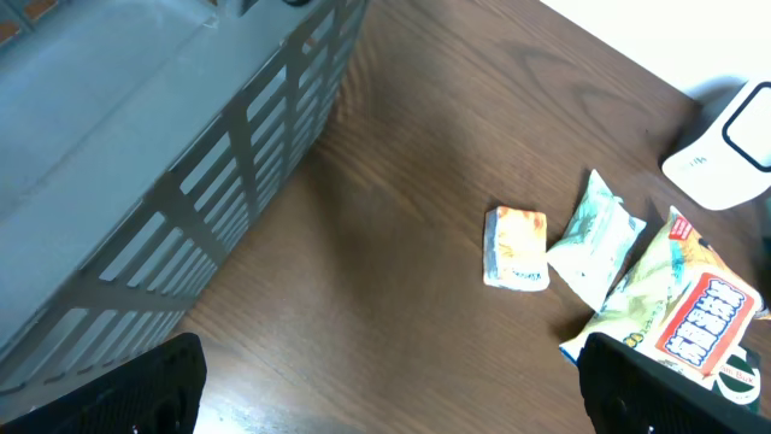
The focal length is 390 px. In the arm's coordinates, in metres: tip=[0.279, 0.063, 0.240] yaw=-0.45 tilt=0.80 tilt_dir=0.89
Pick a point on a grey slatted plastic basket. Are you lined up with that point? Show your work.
Grey slatted plastic basket: pixel (129, 215)
Spot straight below the gripper: (315, 348)
Gap right in the picture ≈ -0.059 m
Gap up in the picture ≈ 0.028 m
Picture right, in the arm's axes = (cos(yaw), sin(yaw)) = (cos(-0.45), sin(-0.45)) = (0.900, -0.435)
Picture up, in the arm's axes = (-sin(yaw), cos(yaw)) = (0.435, 0.900)
Move = gap right × picture right + gap up × picture up = -0.059 × (0.900, -0.435) + 0.028 × (0.435, 0.900) = (-0.041, 0.051) m
Goal = tip + move = (0.279, 0.063) + (-0.041, 0.051) = (0.238, 0.114) m
Distance to move = √((-0.041)² + 0.051²) = 0.065 m
Lined up (within 0.02 m)? 0.065 ≥ 0.02, so no
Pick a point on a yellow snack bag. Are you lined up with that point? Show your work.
Yellow snack bag: pixel (681, 306)
Spot straight below the gripper: (315, 348)
Gap right in the picture ≈ 0.315 m
Gap up in the picture ≈ 0.039 m
Picture right, in the arm's axes = (cos(yaw), sin(yaw)) = (cos(-0.45), sin(-0.45)) = (0.900, -0.435)
Picture up, in the arm's axes = (-sin(yaw), cos(yaw)) = (0.435, 0.900)
Move = gap right × picture right + gap up × picture up = 0.315 × (0.900, -0.435) + 0.039 × (0.435, 0.900) = (0.300, -0.102) m
Goal = tip + move = (0.279, 0.063) + (0.300, -0.102) = (0.579, -0.039) m
Distance to move = √(0.300² + (-0.102)²) = 0.317 m
Lined up (within 0.02 m)? 0.317 ≥ 0.02, so no
